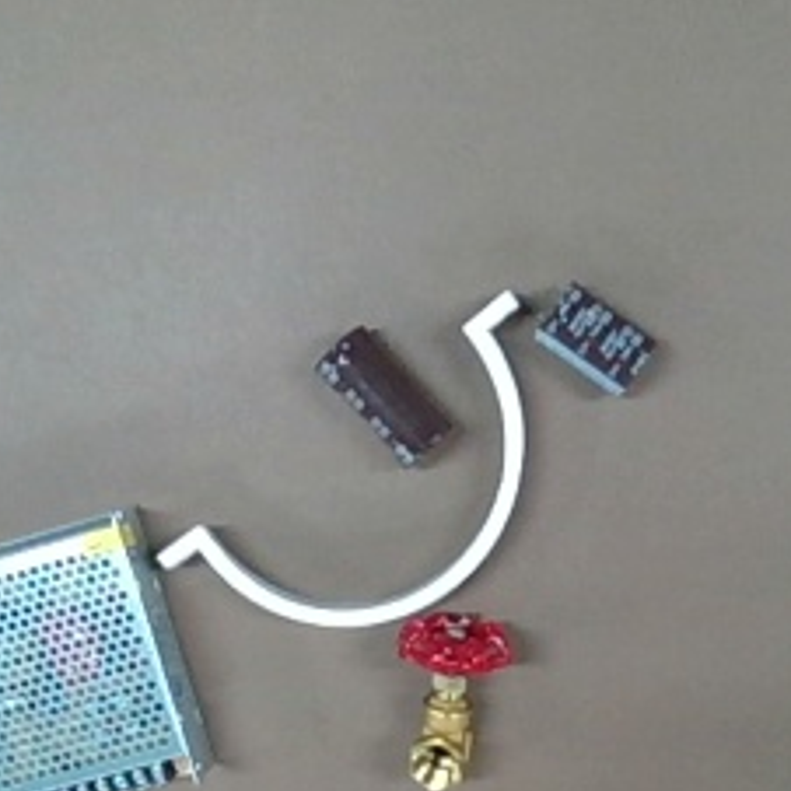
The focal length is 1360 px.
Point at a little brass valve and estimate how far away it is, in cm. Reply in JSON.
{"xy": [449, 642], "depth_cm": 59.9}
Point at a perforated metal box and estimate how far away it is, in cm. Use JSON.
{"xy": [54, 631], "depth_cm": 61.0}
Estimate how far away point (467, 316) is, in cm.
60.8
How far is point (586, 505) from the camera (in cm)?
61.8
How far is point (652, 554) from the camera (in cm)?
61.9
